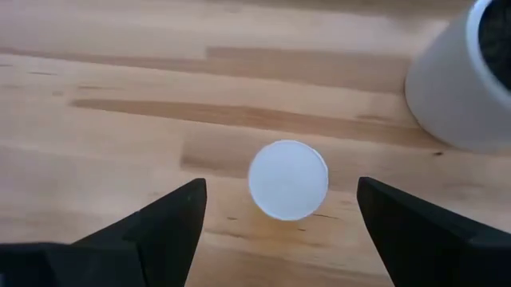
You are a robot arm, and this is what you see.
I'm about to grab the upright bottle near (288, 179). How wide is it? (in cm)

4.4 cm.

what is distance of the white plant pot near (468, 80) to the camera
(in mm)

149 mm.

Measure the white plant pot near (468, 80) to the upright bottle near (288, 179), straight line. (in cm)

12.0 cm.

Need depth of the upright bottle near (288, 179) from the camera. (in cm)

14.2 cm.

